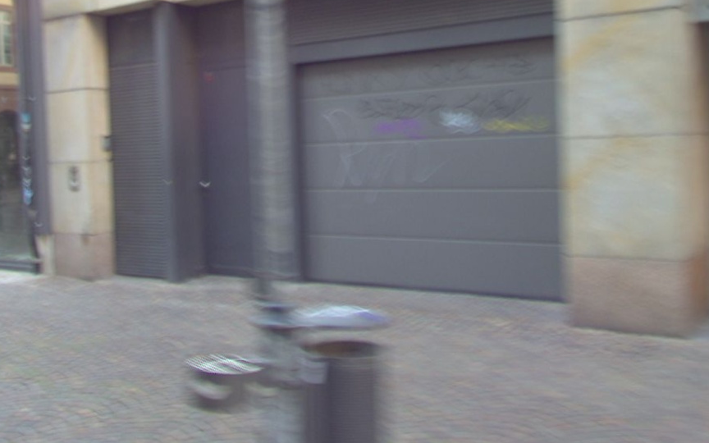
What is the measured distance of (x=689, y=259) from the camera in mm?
6166

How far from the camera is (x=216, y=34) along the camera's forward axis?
29.9 ft

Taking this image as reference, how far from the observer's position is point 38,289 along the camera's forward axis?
31.3 ft

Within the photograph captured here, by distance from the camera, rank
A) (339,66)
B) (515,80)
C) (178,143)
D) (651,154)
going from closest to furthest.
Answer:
(651,154), (515,80), (339,66), (178,143)

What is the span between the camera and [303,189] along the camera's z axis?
8.69 meters

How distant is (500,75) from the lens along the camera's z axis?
752cm

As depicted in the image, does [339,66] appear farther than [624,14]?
Yes

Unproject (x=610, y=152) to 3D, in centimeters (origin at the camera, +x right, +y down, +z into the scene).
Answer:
(190, -51, 633)

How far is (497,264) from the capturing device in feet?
25.1

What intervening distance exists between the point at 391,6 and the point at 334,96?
3.57ft

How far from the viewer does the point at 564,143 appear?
7.28 metres

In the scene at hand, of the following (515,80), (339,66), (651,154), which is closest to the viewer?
(651,154)

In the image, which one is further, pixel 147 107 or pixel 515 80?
pixel 147 107

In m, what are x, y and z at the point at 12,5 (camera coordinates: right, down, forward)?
(-4.59, -2.82, 10.51)

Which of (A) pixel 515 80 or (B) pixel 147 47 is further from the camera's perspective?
(B) pixel 147 47

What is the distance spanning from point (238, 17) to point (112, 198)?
2670mm

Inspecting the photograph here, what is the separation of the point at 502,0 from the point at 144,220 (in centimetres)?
476

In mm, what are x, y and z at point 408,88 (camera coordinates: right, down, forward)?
(511, -1267, 8025)

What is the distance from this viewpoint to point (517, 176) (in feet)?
24.8

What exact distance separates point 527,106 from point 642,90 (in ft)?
4.64

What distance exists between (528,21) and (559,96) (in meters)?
0.69

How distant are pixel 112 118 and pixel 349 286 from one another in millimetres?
3584

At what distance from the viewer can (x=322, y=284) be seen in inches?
345
